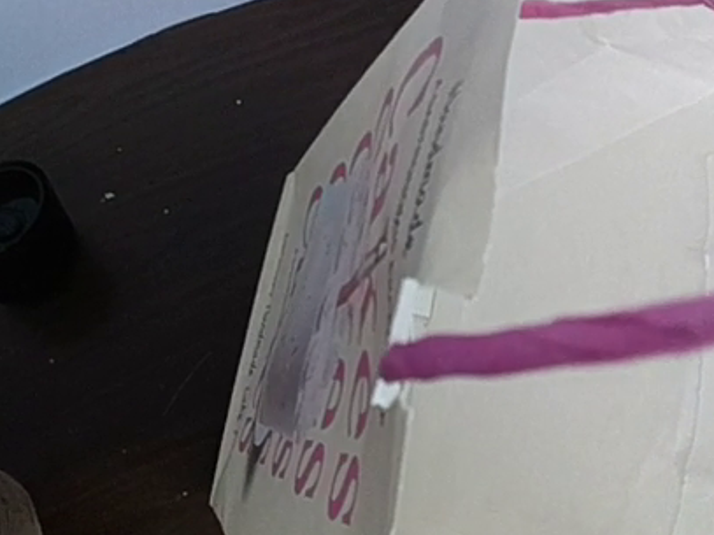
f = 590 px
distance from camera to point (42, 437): 36 centimeters
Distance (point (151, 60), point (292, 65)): 14 centimeters
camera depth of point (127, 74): 52 centimeters
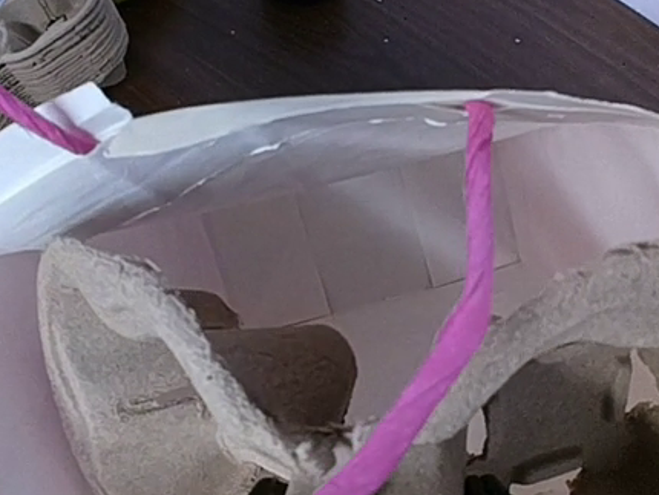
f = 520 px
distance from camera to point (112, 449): 13 centimeters
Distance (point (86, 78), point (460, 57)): 32 centimeters
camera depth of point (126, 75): 45 centimeters
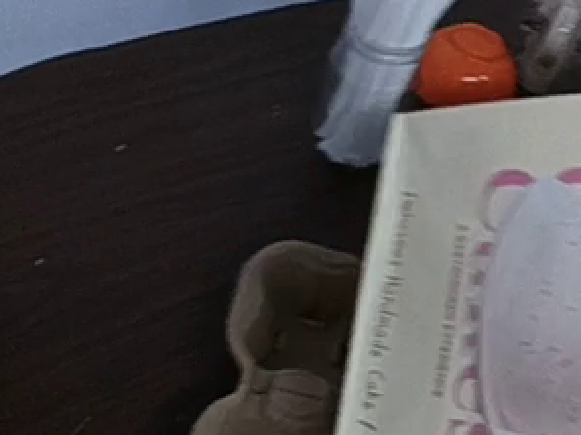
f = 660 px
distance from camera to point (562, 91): 66 centimeters
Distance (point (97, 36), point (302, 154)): 24 centimeters
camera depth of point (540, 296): 24 centimeters
